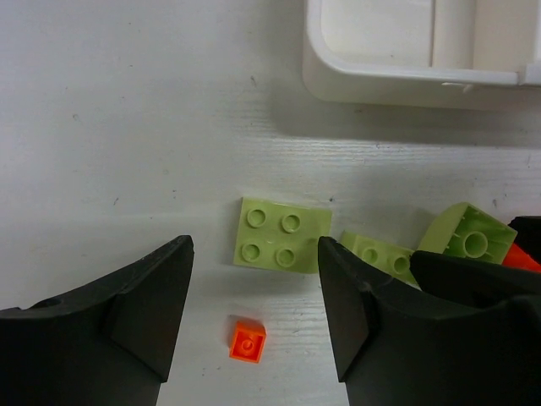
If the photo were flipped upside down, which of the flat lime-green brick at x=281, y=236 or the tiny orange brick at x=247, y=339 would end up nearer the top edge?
the tiny orange brick
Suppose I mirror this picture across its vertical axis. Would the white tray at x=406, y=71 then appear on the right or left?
left
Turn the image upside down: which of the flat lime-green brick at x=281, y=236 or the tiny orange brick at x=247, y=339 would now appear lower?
the flat lime-green brick
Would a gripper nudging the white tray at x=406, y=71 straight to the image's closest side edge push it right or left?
right
